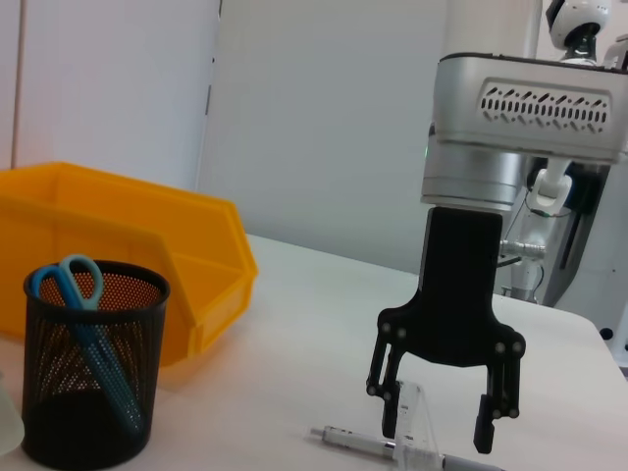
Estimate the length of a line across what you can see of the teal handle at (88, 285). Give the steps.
True span ≈ 3.4 cm
Edge pixels: (72, 255), (98, 303)
Apparent span = √((98 - 72)² + (303 - 255)²) = 55 px
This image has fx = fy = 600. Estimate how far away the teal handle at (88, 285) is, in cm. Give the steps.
Depth = focal length × true span / apparent span = 600 × 3.4 / 55 = 37.1 cm
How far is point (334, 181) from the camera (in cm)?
91.3
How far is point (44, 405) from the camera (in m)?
0.346
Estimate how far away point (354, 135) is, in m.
0.891
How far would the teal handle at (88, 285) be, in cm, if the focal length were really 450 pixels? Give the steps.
Depth = focal length × true span / apparent span = 450 × 3.4 / 55 = 27.8 cm
